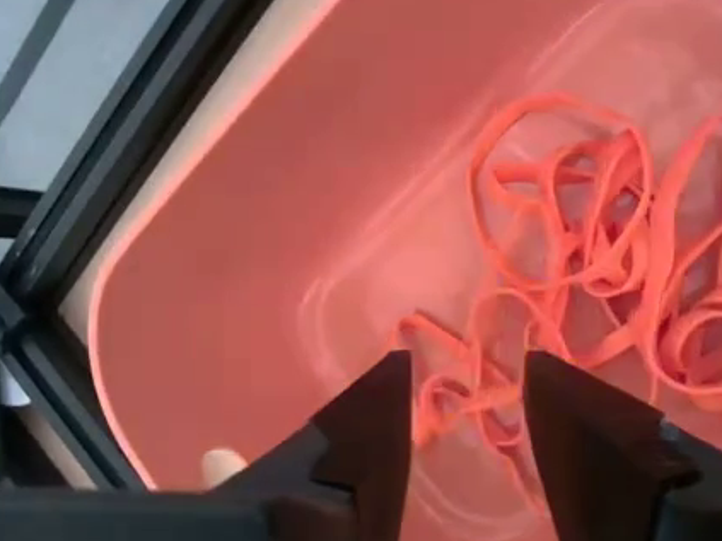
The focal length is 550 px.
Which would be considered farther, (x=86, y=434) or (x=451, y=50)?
(x=86, y=434)

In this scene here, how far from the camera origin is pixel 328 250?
19.2cm

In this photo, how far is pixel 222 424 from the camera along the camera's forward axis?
159 mm

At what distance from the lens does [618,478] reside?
65 millimetres

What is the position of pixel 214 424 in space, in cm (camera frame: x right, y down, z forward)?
(-4.0, 4.3, 15.7)

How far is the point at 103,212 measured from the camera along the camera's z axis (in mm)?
235

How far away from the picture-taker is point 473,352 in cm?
18.0

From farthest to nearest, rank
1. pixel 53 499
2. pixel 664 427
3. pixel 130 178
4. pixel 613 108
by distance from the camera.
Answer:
pixel 130 178, pixel 613 108, pixel 664 427, pixel 53 499

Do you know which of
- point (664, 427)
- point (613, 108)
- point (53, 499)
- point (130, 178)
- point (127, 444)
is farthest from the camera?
point (130, 178)

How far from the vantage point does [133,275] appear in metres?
0.143

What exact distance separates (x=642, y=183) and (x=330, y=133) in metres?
0.091

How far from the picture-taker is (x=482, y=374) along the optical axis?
7.10 inches

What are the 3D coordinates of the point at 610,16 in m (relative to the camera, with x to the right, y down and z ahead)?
(0.074, -0.076, 0.160)

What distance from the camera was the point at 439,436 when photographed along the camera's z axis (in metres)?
0.185

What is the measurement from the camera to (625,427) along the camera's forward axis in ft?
0.225

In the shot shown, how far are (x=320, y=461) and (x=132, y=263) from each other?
0.310 feet

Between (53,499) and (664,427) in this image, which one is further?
(664,427)

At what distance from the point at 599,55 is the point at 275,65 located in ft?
0.335

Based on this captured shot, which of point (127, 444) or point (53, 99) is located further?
point (53, 99)

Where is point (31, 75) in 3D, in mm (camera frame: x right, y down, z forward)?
(-824, -489, 1496)

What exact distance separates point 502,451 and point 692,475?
0.425 ft

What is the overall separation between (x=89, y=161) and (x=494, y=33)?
0.534ft

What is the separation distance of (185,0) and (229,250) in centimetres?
10.4
